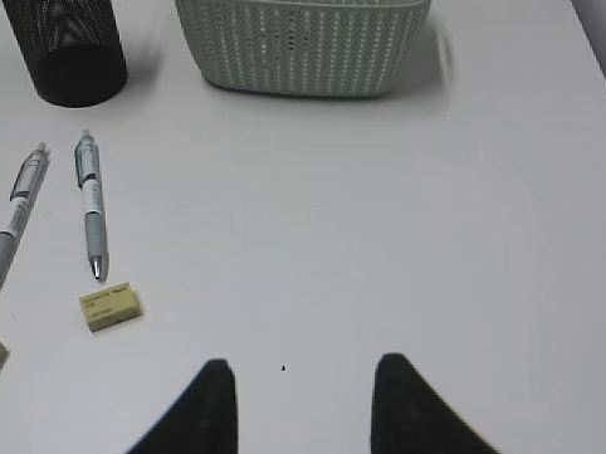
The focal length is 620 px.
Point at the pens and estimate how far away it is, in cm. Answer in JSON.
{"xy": [89, 203], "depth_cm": 43.4}
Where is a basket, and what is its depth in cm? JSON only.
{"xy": [303, 45], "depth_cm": 47.0}
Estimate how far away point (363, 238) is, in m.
0.43
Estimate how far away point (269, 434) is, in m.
0.34
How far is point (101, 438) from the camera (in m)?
0.34
